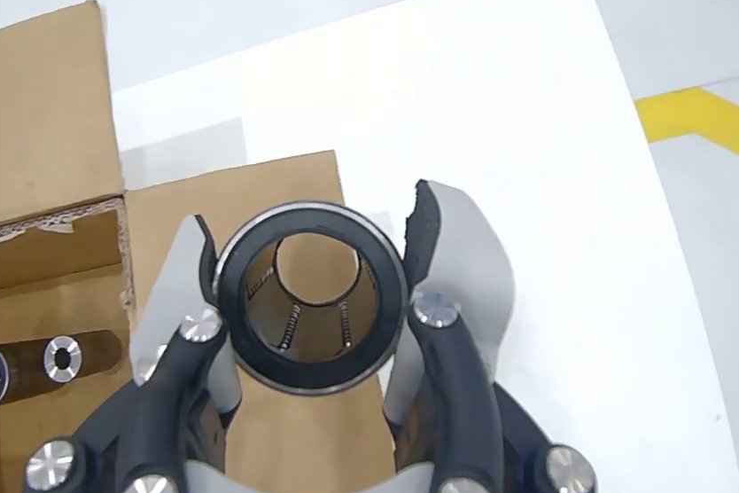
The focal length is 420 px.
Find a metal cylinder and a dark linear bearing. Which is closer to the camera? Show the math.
Metal cylinder: at (8, 372), depth ≈ 33.3 cm
Dark linear bearing: at (338, 223), depth ≈ 10.6 cm
Comparison: 10.6 < 33.3
Closer to the camera: dark linear bearing
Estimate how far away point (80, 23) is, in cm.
24.4
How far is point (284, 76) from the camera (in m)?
0.41
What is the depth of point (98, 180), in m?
0.24
